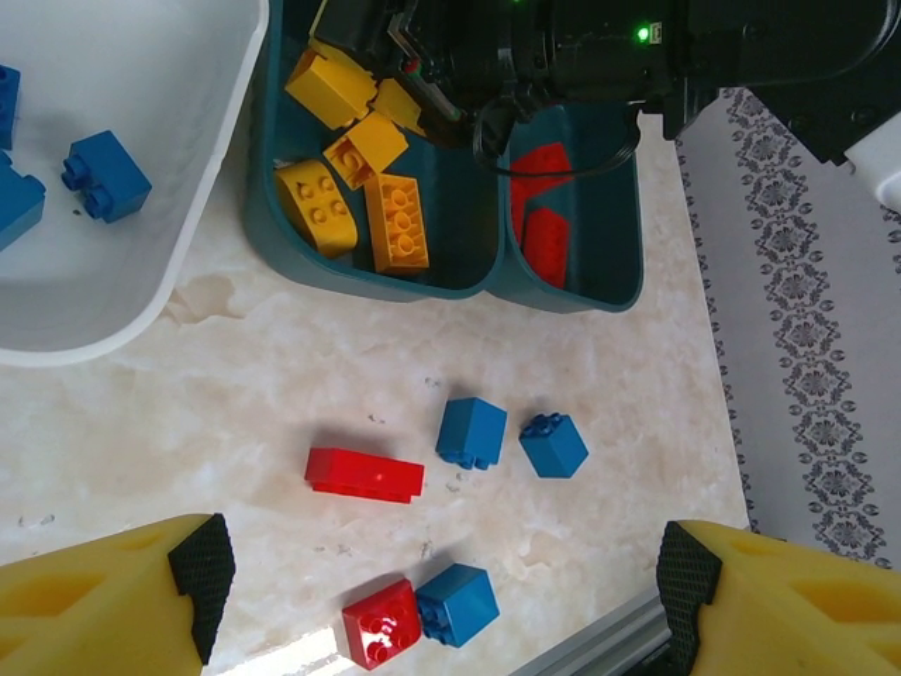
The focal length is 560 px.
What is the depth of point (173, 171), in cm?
30.1
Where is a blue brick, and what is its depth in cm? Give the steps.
Position in the image: (470, 437)
Edges: (464, 468), (479, 399)
Span in pixels = √((479 - 464)² + (468 - 399)²) = 71 px
Physical span ≈ 4.8 cm
Depth = focal length · physical span / span in pixels = 560 · 4.8 / 71 = 37.9 cm
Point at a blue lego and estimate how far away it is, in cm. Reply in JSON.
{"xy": [102, 169], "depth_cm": 25.5}
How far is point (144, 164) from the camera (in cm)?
29.6
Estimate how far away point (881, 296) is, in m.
0.606
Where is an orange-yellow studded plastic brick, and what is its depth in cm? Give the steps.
Position in the image: (392, 196)
Edges: (371, 228), (422, 220)
Span in pixels = √((422 - 371)² + (228 - 220)²) = 52 px
Physical span ≈ 3.7 cm
Depth = focal length · physical span / span in pixels = 560 · 3.7 / 52 = 39.8 cm
